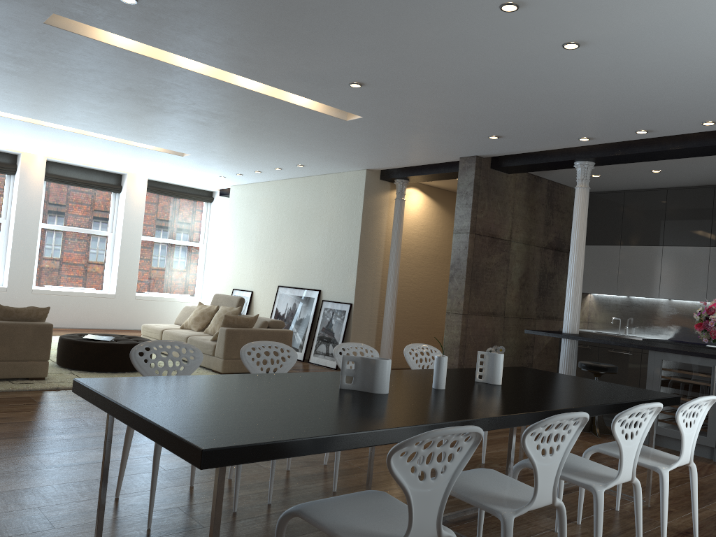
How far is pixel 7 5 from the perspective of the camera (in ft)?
14.4

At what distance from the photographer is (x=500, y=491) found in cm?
261

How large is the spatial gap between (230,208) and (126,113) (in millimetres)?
5017

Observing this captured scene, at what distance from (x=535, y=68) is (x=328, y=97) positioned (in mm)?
2020

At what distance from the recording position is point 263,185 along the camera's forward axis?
37.2 ft

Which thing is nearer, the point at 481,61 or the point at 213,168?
the point at 481,61

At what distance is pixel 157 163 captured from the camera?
10414mm

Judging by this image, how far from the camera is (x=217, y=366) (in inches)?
300

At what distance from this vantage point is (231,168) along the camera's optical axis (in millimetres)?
10290

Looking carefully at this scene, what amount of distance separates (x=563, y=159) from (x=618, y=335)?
115 inches

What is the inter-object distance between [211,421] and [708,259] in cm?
783

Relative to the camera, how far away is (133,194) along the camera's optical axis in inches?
471

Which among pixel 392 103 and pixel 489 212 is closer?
pixel 392 103

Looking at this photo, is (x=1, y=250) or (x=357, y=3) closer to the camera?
(x=357, y=3)

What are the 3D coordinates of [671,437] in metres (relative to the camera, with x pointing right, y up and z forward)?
(2.90, -1.56, 5.73)

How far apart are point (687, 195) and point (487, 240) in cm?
289

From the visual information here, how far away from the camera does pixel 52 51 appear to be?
528 cm

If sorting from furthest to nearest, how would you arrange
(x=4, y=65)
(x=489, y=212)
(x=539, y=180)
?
1. (x=539, y=180)
2. (x=489, y=212)
3. (x=4, y=65)

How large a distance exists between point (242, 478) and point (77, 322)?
878 centimetres

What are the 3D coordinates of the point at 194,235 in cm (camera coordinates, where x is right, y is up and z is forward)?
(-349, 71, 1324)

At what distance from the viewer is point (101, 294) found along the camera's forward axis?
459 inches

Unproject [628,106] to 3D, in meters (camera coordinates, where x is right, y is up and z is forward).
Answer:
(2.32, 1.39, 5.33)

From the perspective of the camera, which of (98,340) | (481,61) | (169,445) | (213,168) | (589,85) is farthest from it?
(213,168)
